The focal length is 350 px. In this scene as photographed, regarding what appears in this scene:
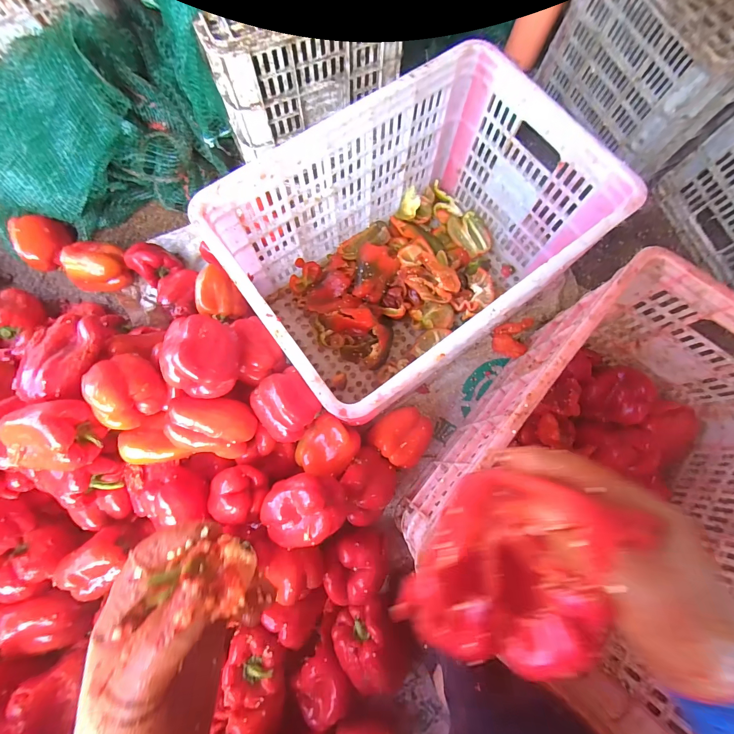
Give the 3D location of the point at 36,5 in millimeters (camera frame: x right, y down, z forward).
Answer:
(-616, -673, 646)

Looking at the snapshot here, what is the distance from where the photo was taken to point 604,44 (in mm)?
661

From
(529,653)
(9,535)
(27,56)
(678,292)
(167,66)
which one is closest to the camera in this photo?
(529,653)

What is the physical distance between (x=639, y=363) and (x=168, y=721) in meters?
0.756

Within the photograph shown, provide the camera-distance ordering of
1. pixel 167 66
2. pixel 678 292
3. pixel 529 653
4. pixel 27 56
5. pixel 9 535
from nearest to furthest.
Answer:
1. pixel 529 653
2. pixel 678 292
3. pixel 9 535
4. pixel 27 56
5. pixel 167 66

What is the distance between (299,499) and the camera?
483 millimetres

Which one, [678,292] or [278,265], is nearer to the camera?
[678,292]

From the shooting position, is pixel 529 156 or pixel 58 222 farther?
pixel 58 222

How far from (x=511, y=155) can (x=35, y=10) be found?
92.0 centimetres

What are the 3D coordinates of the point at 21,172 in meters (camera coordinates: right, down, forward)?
(-0.631, -0.356, 0.635)

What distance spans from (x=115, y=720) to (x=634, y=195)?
2.255 ft

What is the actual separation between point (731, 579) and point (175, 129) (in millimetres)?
1159

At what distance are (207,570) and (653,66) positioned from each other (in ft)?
3.171

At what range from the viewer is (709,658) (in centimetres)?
17.4

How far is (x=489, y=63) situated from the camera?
0.526m

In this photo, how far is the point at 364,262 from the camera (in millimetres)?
682

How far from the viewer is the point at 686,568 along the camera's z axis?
0.616ft

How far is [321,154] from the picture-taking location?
1.665ft

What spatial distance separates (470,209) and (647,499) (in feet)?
2.213

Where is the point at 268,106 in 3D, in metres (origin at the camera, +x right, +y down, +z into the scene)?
(-0.177, -0.465, 0.621)

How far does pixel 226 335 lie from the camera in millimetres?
484

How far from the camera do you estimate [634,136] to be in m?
0.681

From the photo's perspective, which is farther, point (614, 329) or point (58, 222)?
point (58, 222)
